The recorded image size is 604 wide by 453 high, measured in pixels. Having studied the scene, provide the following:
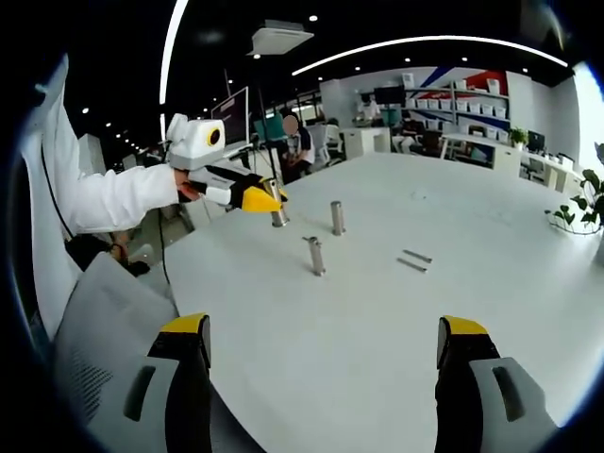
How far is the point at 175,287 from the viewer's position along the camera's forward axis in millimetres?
318

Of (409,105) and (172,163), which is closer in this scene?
(172,163)

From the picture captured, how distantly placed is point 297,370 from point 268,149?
204.8 cm

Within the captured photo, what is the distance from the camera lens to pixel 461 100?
10.041 feet

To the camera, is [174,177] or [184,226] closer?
[174,177]

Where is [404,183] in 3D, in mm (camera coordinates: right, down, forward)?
(292, -152, 592)

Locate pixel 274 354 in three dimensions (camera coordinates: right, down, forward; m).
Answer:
(-0.046, 0.142, 0.195)

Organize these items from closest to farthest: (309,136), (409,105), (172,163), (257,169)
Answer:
(172,163) → (257,169) → (309,136) → (409,105)

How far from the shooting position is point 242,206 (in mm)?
236

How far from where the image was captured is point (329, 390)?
150mm

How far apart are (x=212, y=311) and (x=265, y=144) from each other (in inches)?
76.57

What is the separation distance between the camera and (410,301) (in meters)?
0.226

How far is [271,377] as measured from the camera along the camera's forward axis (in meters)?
0.167

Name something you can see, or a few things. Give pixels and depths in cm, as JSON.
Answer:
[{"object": "pins", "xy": [412, 265], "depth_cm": 28.1}]

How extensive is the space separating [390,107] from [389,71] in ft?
6.162

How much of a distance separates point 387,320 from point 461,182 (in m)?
0.607

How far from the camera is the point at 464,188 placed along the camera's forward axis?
0.503 meters

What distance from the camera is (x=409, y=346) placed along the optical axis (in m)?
0.173
